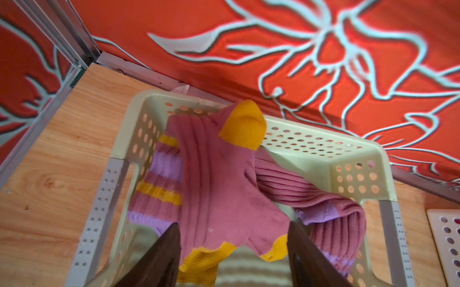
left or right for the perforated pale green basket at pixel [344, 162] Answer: Right.
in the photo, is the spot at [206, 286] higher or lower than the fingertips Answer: Lower.
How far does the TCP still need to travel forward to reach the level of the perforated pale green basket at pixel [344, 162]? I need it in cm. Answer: 13.8 cm.
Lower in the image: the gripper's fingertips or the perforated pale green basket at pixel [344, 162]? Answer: The gripper's fingertips.
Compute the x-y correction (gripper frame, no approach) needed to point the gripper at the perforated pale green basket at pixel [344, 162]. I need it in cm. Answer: Right by 16.7 cm; down by 5.2 cm.
